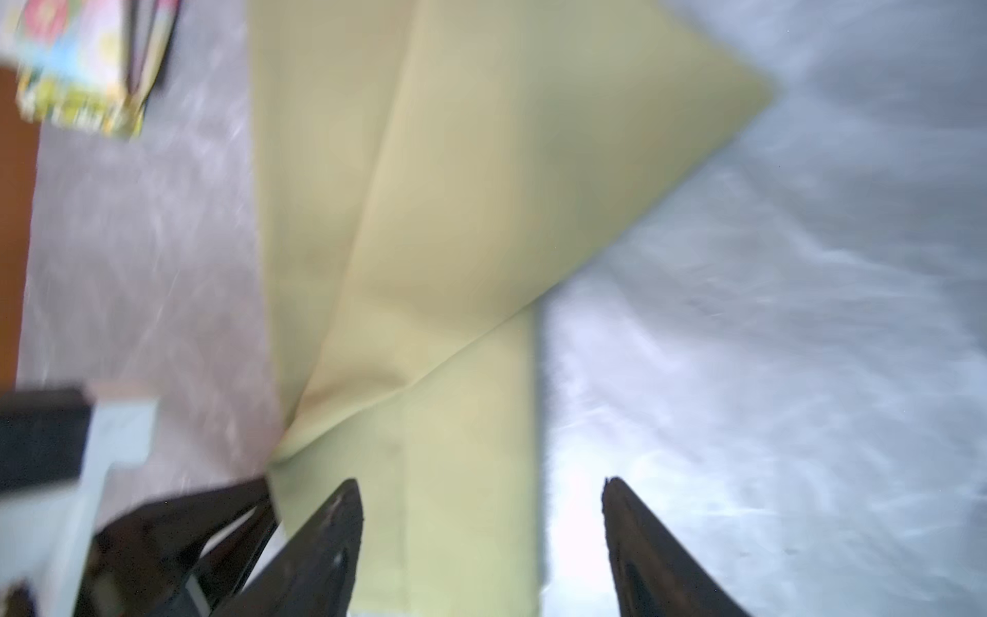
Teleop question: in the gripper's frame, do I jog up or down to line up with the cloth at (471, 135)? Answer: Up.
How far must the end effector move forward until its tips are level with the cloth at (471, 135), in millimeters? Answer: Roughly 161 mm.
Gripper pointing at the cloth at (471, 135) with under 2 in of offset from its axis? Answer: Nope.
